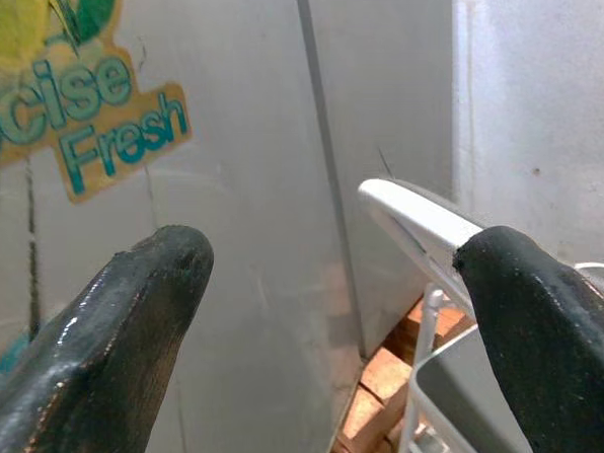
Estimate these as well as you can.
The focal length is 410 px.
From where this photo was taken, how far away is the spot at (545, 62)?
Around 68.6 centimeters.
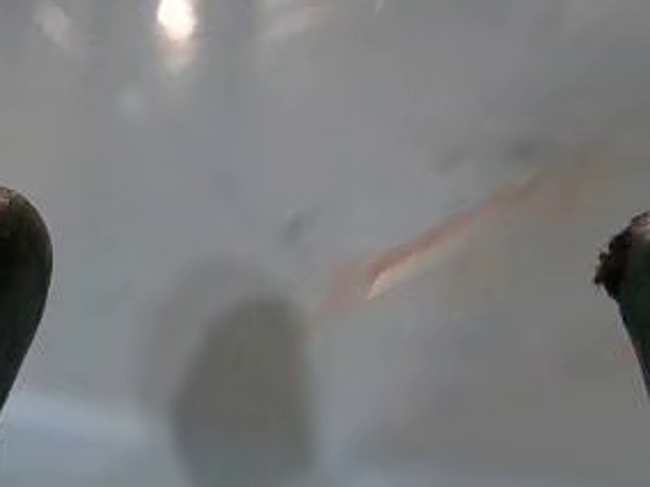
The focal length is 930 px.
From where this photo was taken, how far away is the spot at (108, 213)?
Around 19.7 centimeters.
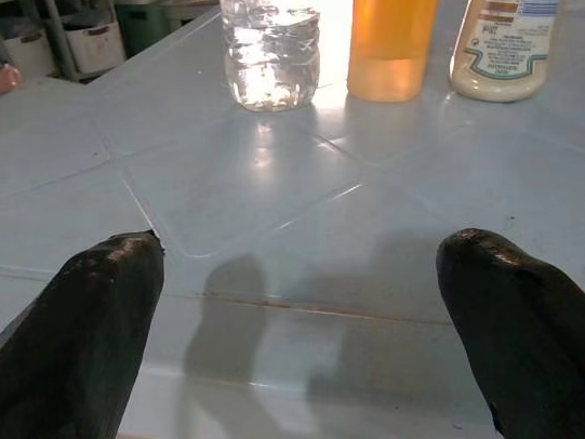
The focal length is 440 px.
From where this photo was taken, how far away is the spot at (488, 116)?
Around 28.2 centimeters.
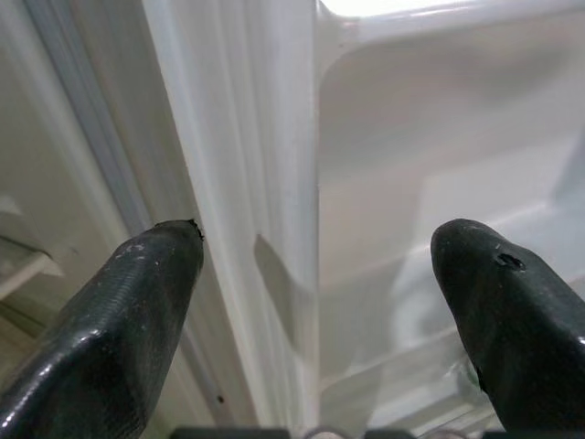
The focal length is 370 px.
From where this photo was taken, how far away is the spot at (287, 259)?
Around 14.3 centimeters.
